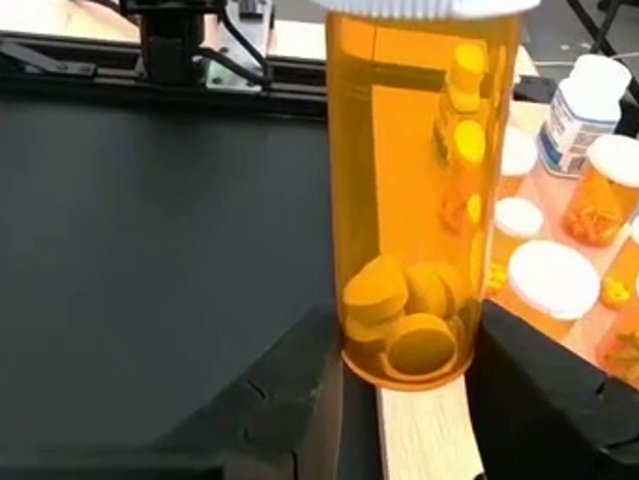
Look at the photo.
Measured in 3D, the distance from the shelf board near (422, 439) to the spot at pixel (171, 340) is seventeen centimetres.
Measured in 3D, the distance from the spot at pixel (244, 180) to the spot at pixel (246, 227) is five centimetres.
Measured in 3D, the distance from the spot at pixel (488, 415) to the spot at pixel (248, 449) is four centimetres.
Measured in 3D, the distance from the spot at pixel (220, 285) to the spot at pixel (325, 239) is nine centimetres.
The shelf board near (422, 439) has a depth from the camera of thirty-one centimetres.
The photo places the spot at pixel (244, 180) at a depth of forty-nine centimetres.
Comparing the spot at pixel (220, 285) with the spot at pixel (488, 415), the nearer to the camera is the spot at pixel (488, 415).
